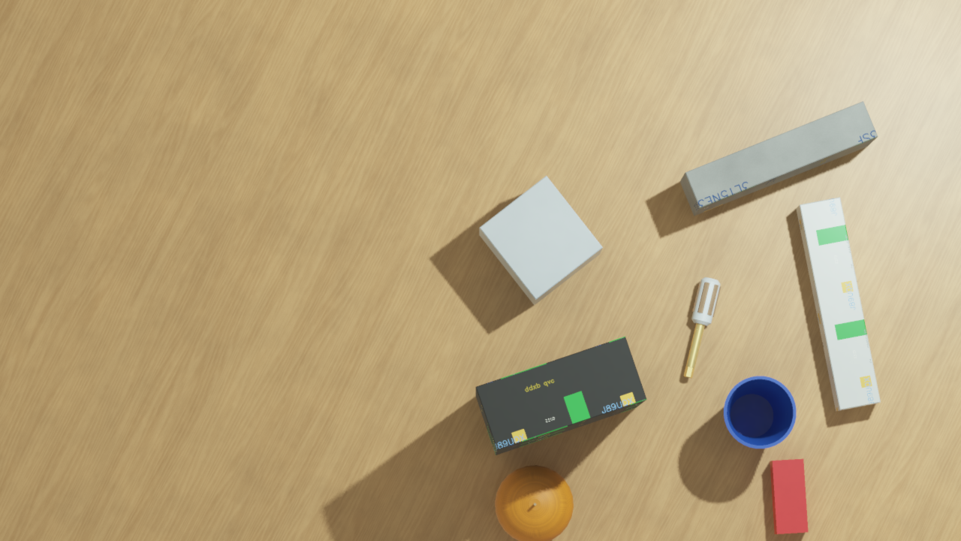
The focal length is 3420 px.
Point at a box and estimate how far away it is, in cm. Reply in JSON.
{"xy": [560, 395], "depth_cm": 311.1}
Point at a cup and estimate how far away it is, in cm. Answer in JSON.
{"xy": [760, 412], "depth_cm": 332.1}
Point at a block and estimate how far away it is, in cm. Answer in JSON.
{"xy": [789, 496], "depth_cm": 329.1}
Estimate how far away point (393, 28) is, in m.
3.353
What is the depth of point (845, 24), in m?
3.354
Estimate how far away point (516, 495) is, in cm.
325.3
